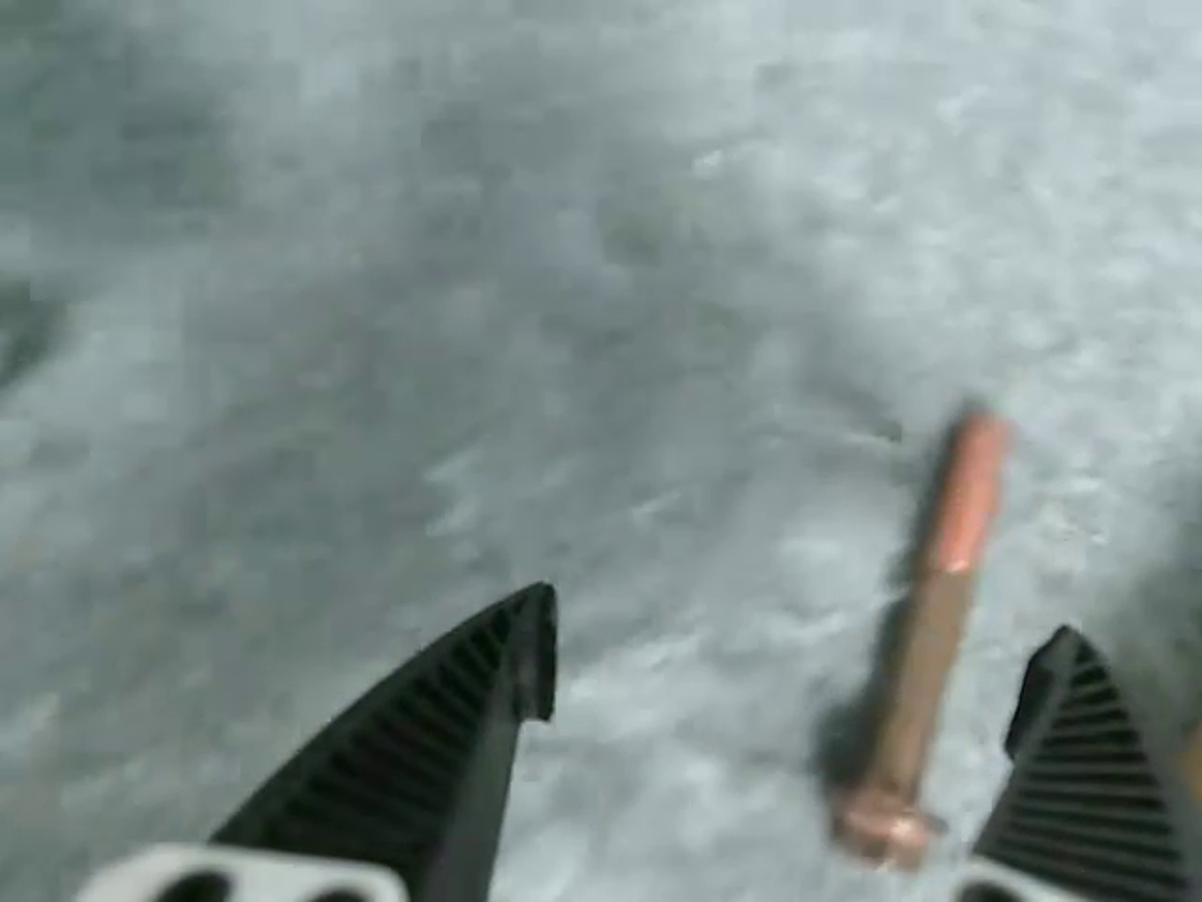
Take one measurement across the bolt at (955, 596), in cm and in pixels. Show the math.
Actual span ≈ 7.7 cm
Edge pixels: (872, 861), (1006, 439)
Span in pixels = √((1006 − 872)² + (861 − 439)²) = 443 px
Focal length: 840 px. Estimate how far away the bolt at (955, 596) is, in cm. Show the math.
Distance = focal length × actual span / span in pixels = 840 × 7.7 / 443 = 14.6 cm
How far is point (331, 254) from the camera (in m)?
0.147
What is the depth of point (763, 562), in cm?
15.0
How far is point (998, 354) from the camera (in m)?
0.157
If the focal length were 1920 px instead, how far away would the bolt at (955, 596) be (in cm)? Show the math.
Distance = focal length × actual span / span in pixels = 1920 × 7.7 / 443 = 33.4 cm
